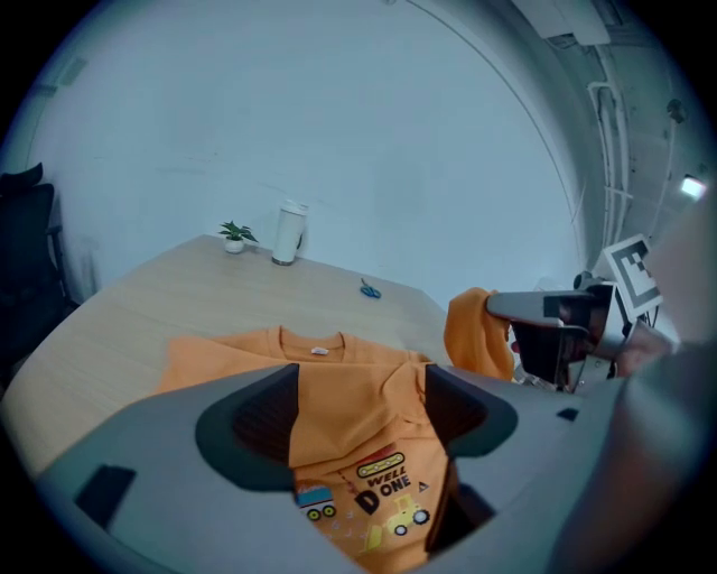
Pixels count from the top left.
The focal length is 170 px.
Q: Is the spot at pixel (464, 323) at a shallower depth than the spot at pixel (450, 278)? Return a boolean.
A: True
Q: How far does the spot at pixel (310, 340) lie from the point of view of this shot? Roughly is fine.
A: Around 27 centimeters.
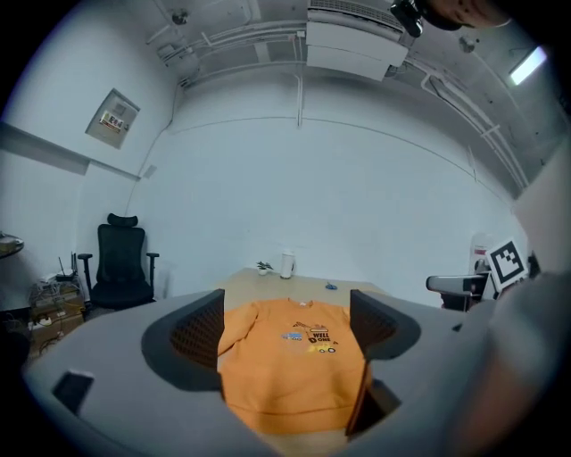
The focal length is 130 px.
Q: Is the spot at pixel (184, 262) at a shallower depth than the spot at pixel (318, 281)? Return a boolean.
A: False
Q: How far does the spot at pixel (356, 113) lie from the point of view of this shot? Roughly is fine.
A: Around 102 centimeters.
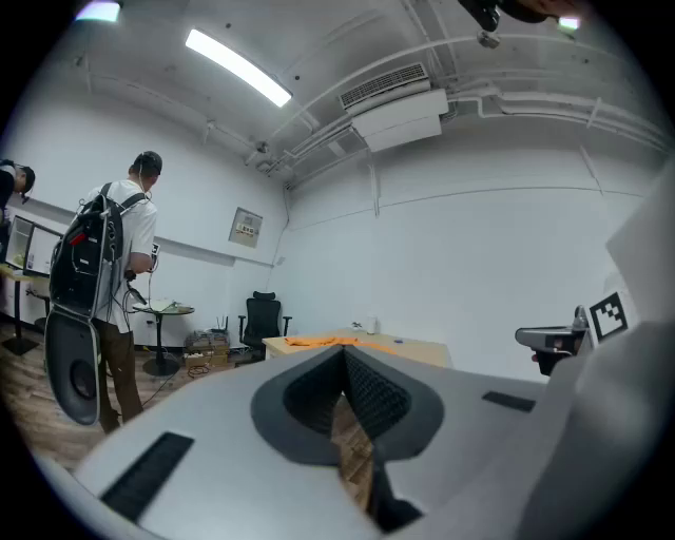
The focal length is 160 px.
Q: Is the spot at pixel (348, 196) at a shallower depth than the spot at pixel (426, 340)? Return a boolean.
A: False
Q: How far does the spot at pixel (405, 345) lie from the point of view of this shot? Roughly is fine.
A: Around 111 centimeters.
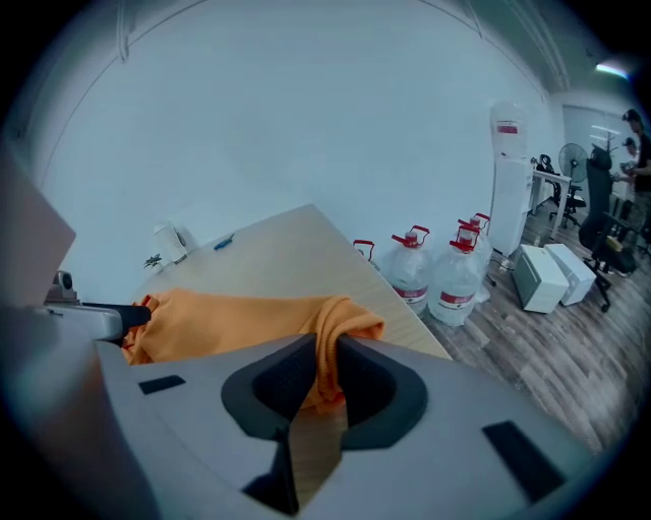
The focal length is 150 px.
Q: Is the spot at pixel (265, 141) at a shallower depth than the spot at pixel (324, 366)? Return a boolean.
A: False
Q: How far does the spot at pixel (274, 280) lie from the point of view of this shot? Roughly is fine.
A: Around 23 centimeters.
